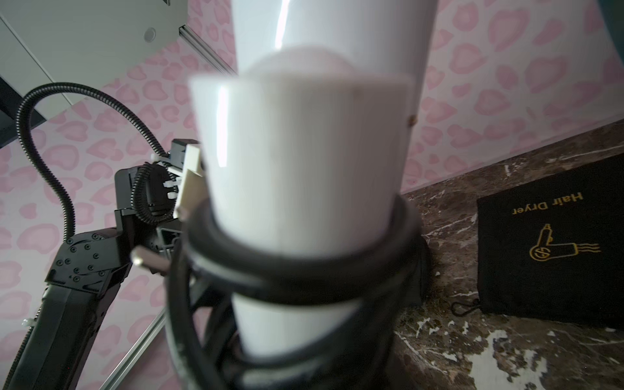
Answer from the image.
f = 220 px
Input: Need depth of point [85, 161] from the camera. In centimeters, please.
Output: 60.4 centimeters
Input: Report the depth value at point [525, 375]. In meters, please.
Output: 0.285 meters
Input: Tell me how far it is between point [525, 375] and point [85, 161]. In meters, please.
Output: 1.008 meters
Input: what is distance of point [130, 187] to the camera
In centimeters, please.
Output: 25.9 centimeters
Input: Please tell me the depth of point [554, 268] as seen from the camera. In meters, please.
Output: 0.324 meters
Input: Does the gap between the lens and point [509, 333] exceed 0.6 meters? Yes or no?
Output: no
